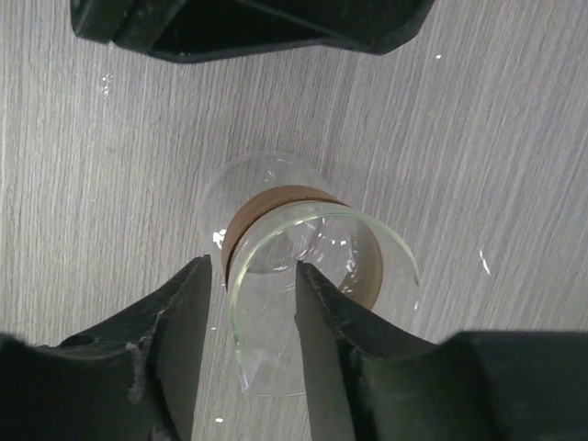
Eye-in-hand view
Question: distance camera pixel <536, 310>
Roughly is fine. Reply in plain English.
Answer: That's 14 inches.

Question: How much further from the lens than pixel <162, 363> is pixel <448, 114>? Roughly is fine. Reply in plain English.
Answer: About 8 inches.

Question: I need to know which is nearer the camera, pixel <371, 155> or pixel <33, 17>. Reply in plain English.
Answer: Pixel <33, 17>, by the look of it.

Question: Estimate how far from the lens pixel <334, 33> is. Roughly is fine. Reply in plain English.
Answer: Its depth is about 4 inches.

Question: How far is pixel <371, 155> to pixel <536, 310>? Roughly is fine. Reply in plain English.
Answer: They're about 8 inches apart.

